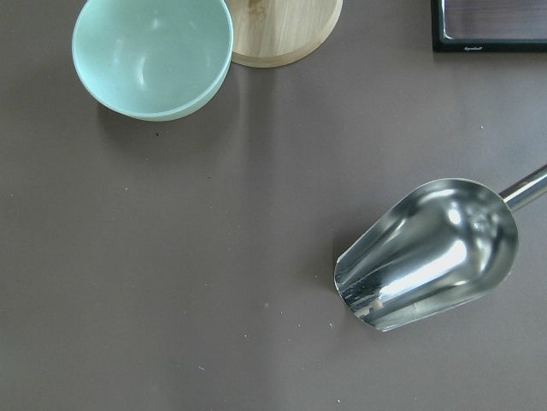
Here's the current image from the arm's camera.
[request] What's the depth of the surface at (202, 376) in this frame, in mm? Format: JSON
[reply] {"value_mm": 344}
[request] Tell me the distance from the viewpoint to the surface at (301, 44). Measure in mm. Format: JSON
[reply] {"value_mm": 372}
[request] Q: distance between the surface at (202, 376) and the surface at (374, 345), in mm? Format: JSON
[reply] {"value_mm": 152}
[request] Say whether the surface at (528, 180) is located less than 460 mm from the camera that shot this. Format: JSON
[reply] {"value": true}
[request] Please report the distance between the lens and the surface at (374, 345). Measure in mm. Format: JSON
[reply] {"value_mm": 342}
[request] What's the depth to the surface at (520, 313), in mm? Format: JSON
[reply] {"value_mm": 341}
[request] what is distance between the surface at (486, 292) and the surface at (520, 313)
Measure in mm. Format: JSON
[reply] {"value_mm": 48}
